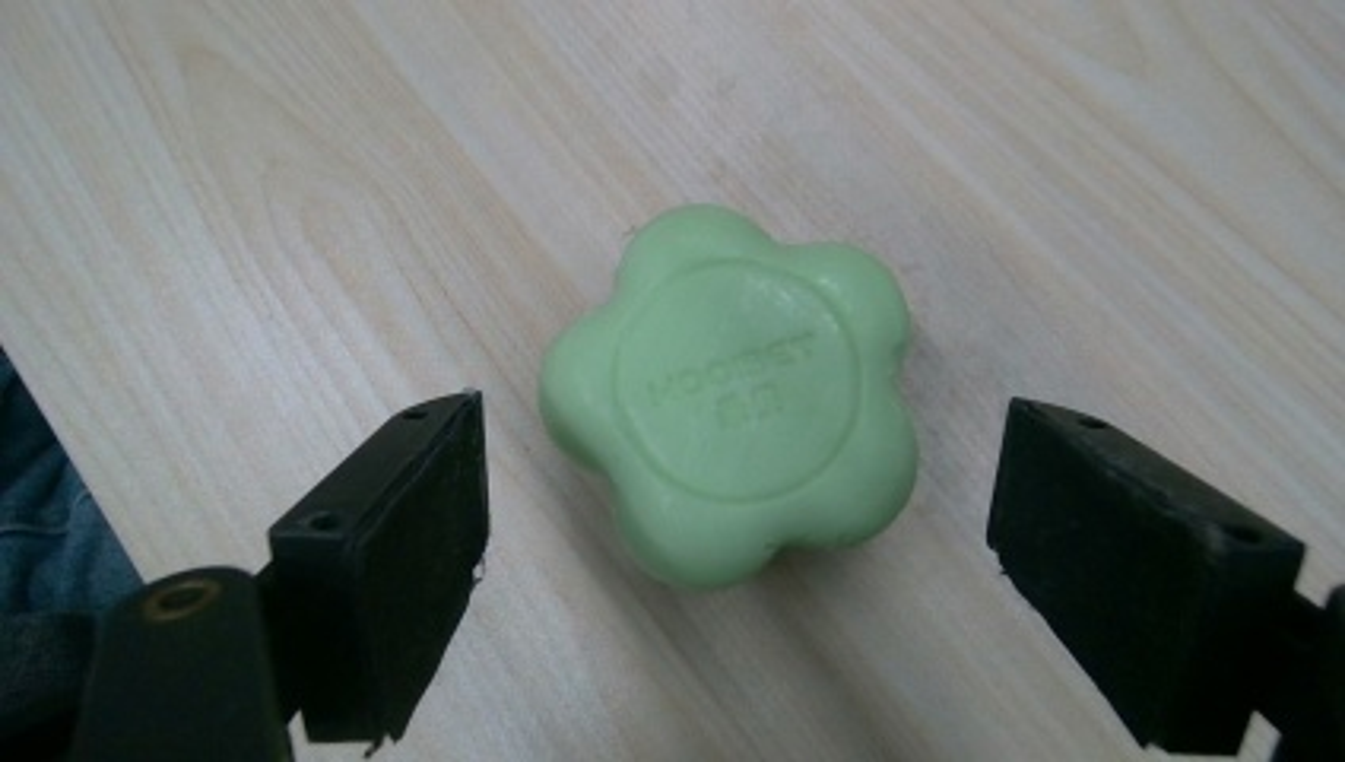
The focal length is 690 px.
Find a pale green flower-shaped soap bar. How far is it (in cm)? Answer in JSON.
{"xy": [721, 398], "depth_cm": 10.8}
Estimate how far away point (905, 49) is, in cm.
15.7
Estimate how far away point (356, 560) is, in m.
0.06
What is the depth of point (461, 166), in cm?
15.5
